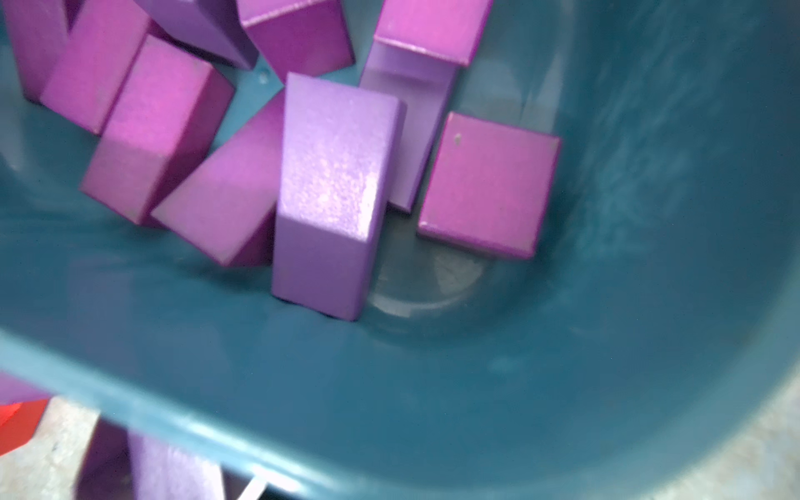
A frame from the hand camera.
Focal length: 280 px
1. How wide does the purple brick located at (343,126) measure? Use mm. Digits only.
32
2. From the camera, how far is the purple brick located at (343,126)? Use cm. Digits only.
7.8
